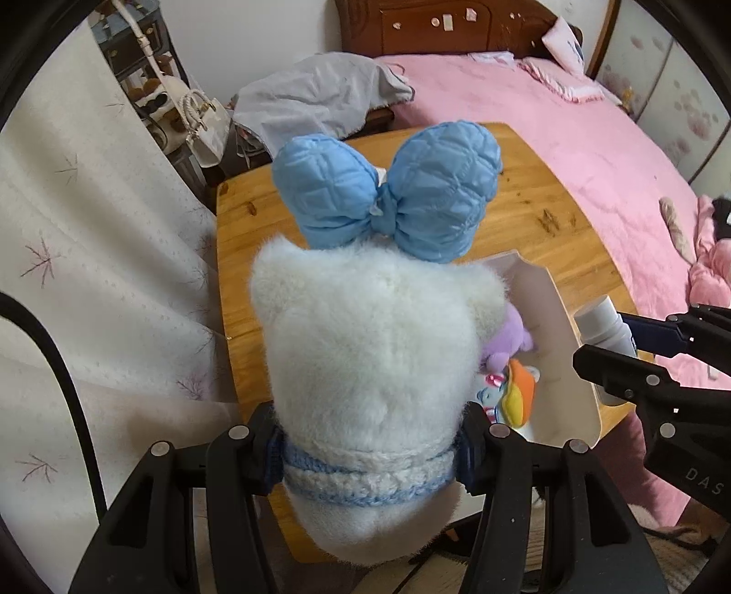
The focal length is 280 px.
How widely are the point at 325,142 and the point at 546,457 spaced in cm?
12.5

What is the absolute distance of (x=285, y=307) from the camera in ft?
0.251

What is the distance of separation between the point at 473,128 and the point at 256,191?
1.343ft

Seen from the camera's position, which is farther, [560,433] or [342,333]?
[560,433]

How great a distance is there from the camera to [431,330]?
0.069 m

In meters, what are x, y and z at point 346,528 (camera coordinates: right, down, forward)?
(-0.005, 0.068, 0.068)

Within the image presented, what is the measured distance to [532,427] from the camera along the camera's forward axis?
283mm

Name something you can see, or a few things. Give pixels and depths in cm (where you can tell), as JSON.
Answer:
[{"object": "curtain", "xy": [105, 274]}, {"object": "small orange-and-blue toy", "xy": [513, 398]}, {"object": "blue bow", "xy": [438, 190], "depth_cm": 7.4}]

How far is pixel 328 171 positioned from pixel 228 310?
30.0 cm

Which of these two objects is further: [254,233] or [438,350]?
[254,233]

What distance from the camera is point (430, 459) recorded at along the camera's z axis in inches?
2.87

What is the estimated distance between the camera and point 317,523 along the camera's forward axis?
72mm

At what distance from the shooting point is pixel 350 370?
0.216 ft

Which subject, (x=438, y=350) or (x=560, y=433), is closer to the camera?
(x=438, y=350)

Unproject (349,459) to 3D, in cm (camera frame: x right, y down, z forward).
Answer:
(-0.3, 4.0, 6.8)

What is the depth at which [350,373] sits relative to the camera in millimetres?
66

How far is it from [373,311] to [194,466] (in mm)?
70

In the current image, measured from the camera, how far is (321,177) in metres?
0.077
